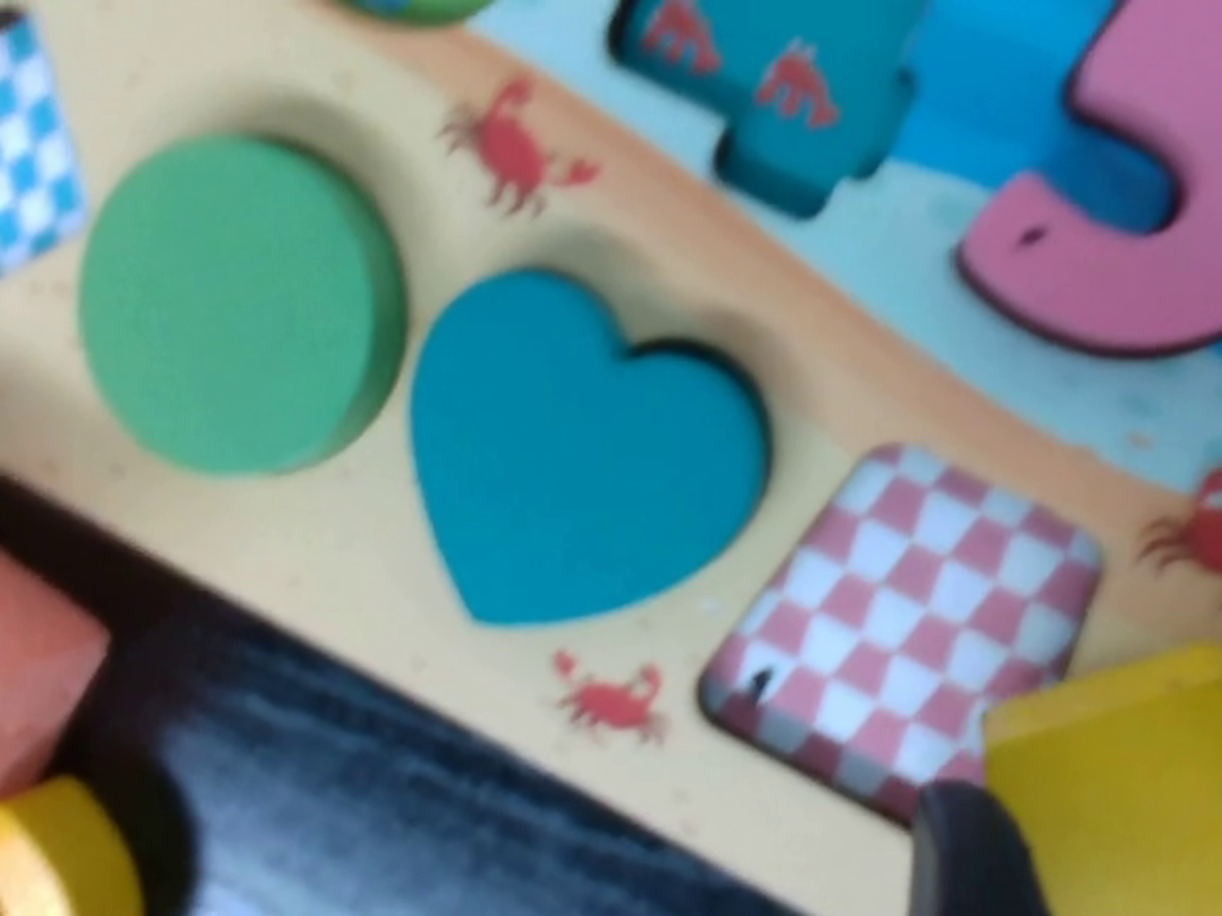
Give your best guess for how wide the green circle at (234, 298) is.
2.4 centimetres
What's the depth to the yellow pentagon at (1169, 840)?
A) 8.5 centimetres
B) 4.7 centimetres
A
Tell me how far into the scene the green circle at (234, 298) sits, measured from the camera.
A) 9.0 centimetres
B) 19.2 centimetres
A
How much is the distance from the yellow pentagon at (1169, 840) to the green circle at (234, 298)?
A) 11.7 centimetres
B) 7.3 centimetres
B
